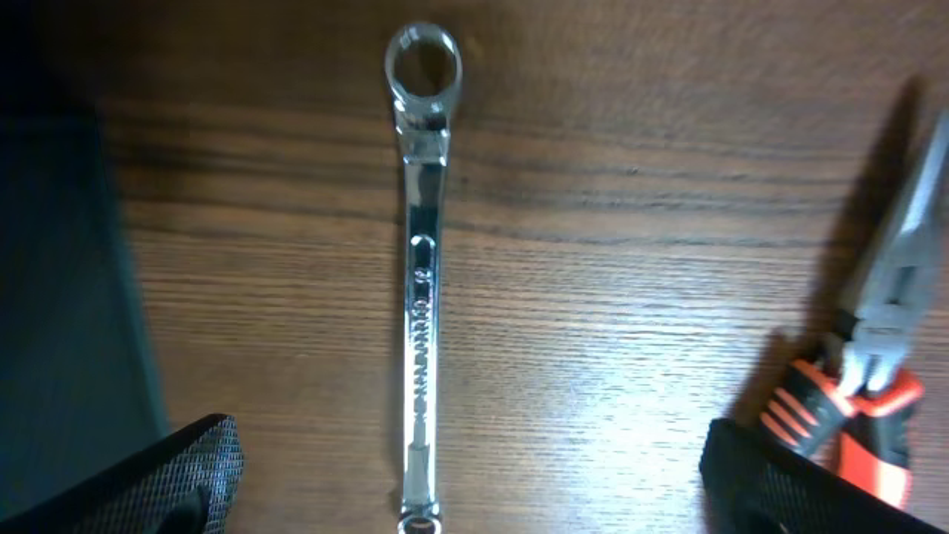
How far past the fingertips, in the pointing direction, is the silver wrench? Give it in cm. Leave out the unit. 4.8
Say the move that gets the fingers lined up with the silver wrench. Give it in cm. 1.1 to the left, then 5.7 up
